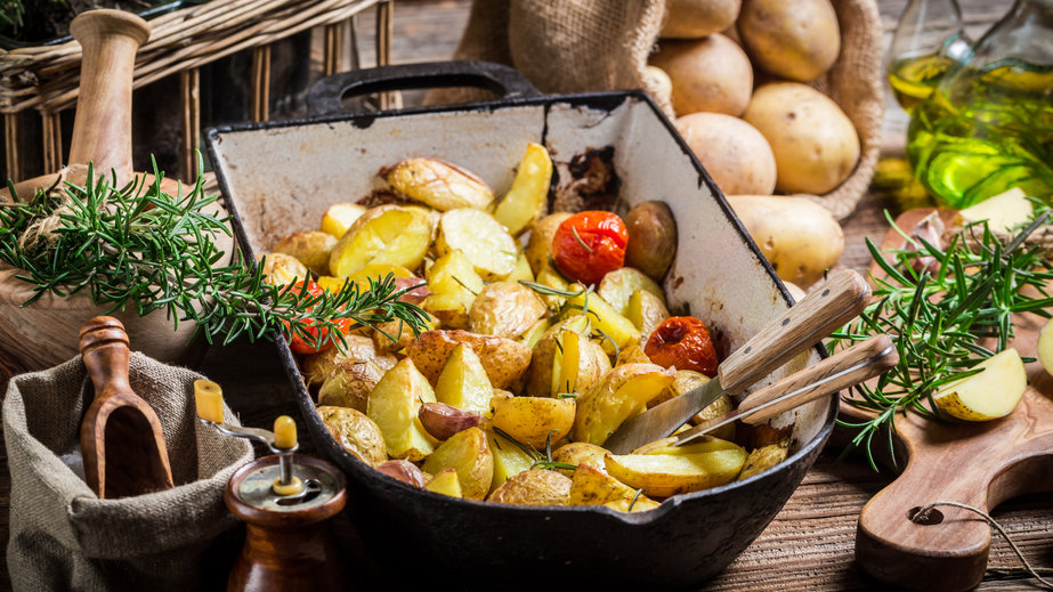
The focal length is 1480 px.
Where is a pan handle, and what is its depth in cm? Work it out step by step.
Position in the image: (414, 81)
Opposite edges: (309, 90), (526, 79)
Size in the image = √((526 - 309)² + (90 - 79)²) = 217 px
Real size ≈ 12.5 cm
Depth = focal length × real size / size in the image = 1480 × 12.5 / 217 = 85.3 cm
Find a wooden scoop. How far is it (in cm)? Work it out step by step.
Position in the image: (119, 421)
Opposite edges: (98, 318), (135, 494)
Size in the image = √((135 - 98)² + (494 - 318)²) = 180 px
Real size ≈ 7.4 cm
Depth = focal length × real size / size in the image = 1480 × 7.4 / 180 = 60.8 cm
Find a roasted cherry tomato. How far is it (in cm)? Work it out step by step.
Position in the image: (590, 245)
Opposite edges: (558, 267), (624, 222)
Size in the image = √((624 - 558)² + (267 - 222)²) = 80 px
Real size ≈ 4.2 cm
Depth = focal length × real size / size in the image = 1480 × 4.2 / 80 = 77.7 cm
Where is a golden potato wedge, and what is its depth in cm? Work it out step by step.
Position in the image: (677, 470)
Opposite edges: (609, 473), (742, 467)
Size in the image = √((742 - 609)² + (473 - 467)²) = 133 px
Real size ≈ 5.6 cm
Depth = focal length × real size / size in the image = 1480 × 5.6 / 133 = 62.3 cm
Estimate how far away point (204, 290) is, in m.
0.663
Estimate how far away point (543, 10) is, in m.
0.941
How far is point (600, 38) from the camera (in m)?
0.934
